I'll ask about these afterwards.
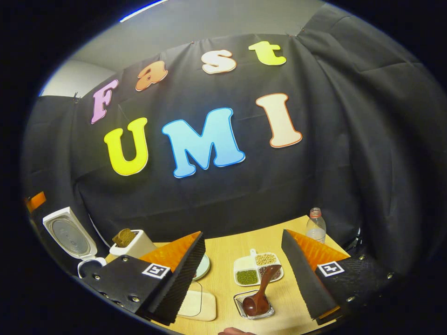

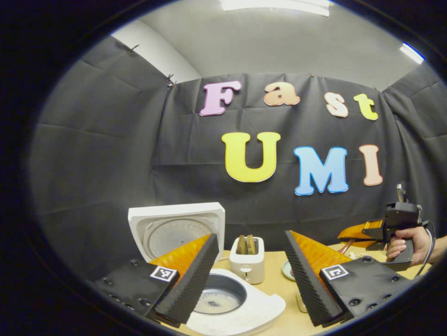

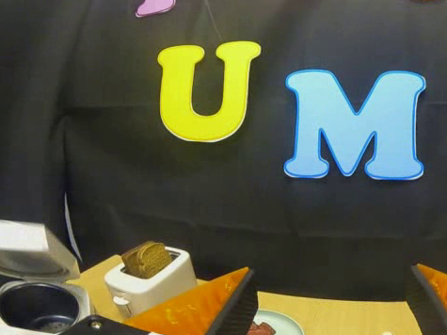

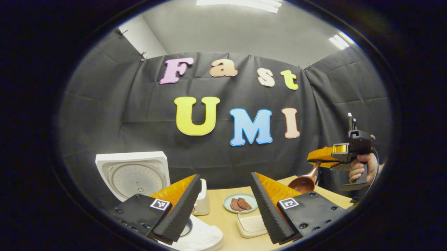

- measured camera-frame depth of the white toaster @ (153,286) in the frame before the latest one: 56.8 cm
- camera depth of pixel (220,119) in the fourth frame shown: 87.2 cm
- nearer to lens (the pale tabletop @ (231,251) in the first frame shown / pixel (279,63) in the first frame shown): The pale tabletop @ (231,251) in the first frame shown
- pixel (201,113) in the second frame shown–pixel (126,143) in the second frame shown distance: 58.3 cm
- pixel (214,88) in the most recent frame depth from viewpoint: 89.2 cm
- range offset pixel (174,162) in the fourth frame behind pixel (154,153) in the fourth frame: 47.0 cm
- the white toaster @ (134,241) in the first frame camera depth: 46.2 cm
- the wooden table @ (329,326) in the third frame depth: 57.0 cm
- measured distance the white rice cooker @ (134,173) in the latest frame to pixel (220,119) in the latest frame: 72.5 cm
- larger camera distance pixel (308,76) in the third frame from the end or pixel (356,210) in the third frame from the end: Pixel (308,76) in the third frame from the end
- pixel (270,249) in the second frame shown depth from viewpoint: 80.3 cm
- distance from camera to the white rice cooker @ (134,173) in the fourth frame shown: 23.7 cm
